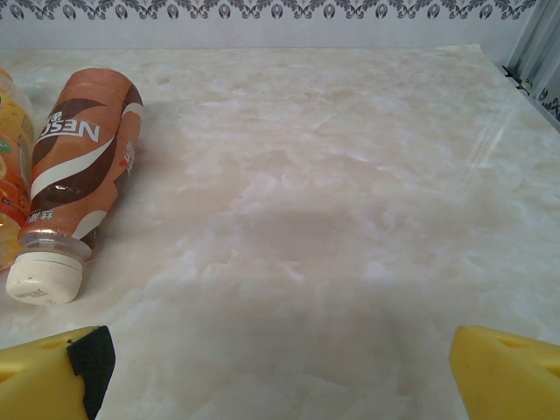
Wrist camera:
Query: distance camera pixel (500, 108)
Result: 32.4 cm.
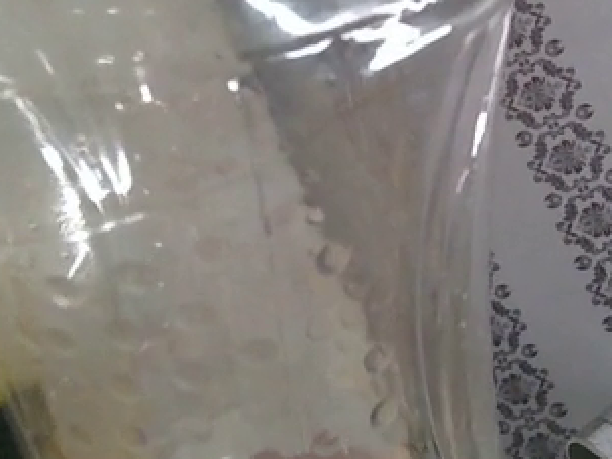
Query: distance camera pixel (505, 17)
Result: 63.8 cm.
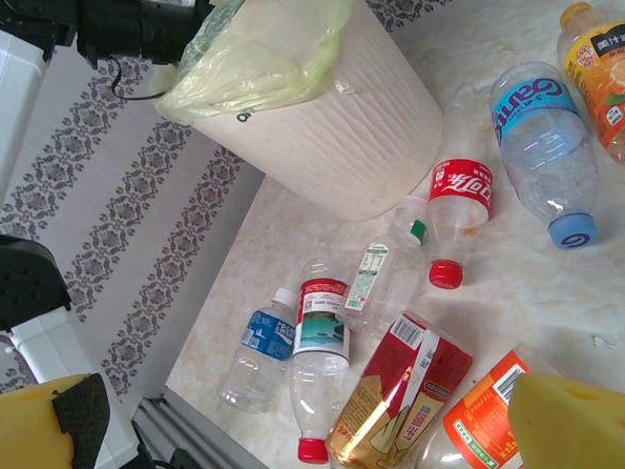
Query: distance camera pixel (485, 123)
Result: 50.0 cm.
